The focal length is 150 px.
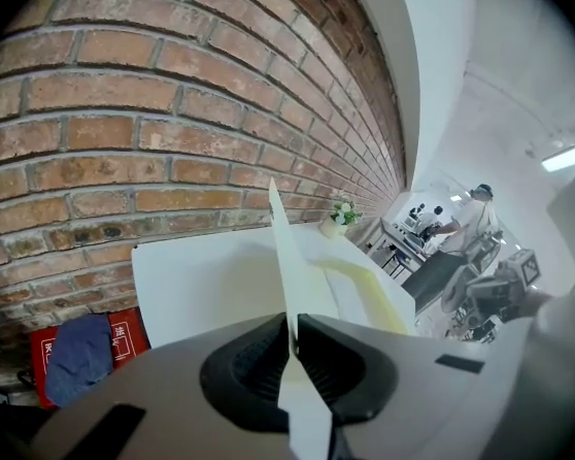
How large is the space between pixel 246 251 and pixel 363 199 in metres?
1.046

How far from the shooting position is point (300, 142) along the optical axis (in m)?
0.395

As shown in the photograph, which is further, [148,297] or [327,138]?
[327,138]

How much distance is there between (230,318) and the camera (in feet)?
0.778

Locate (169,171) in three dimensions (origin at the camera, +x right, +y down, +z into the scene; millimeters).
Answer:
(-210, -107, 232)

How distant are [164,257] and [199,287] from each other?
0.101 meters

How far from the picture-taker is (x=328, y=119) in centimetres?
39.5

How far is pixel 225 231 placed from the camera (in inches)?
16.32

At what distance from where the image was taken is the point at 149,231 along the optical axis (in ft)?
0.860

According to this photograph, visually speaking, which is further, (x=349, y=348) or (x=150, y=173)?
(x=150, y=173)

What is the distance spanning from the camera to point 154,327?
16.3cm

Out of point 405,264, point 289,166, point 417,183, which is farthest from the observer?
point 417,183

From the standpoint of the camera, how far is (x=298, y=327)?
0.306 feet

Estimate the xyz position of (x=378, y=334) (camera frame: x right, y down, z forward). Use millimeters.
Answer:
(49, 55, 65)

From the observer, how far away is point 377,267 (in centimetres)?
65.7

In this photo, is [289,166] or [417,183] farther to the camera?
[417,183]

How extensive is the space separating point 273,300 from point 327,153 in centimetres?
48.1

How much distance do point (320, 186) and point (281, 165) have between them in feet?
0.809

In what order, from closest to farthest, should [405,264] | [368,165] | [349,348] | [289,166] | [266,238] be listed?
1. [349,348]
2. [289,166]
3. [266,238]
4. [368,165]
5. [405,264]

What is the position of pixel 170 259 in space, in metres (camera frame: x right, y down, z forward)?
(-0.238, 0.057, 0.269)

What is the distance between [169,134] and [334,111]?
1.394 feet

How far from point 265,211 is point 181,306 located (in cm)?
34.3

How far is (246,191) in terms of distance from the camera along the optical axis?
38.4 centimetres
